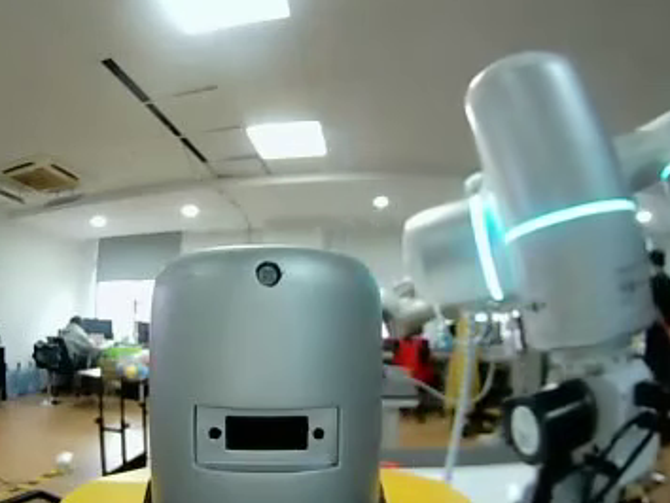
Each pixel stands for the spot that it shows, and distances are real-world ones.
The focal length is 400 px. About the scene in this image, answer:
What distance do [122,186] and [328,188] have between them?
228.7cm

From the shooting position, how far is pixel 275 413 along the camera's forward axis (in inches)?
2.73

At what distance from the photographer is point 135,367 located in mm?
1880

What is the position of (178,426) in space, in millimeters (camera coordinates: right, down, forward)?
(-30, 34, 68)

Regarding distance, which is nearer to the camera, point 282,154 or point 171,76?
point 171,76

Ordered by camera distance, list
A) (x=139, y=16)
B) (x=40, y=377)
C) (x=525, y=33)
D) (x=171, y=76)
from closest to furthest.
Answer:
(x=139, y=16)
(x=525, y=33)
(x=171, y=76)
(x=40, y=377)

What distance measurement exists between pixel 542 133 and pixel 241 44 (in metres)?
2.338

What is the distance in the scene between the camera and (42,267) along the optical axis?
4.398m

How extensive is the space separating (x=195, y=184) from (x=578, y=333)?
424.6 centimetres

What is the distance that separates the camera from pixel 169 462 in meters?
0.067

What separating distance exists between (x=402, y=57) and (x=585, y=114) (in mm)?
2443

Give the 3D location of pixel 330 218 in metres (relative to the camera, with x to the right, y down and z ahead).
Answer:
(-0.056, -0.433, 5.248)

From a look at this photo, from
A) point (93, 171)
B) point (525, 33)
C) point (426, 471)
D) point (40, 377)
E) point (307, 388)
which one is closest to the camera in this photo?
point (307, 388)

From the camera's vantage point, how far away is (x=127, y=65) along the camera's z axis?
209.8 cm

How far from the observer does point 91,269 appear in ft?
17.392

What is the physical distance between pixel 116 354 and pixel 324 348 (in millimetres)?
2409

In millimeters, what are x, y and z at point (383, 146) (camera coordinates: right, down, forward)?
(455, -959, 3571)

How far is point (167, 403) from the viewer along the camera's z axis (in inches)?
2.74

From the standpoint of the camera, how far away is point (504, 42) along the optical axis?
2099mm

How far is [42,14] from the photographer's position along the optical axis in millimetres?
1448

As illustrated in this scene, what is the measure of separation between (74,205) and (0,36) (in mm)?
2948

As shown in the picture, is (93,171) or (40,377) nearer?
(93,171)

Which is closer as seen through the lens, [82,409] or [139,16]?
[139,16]
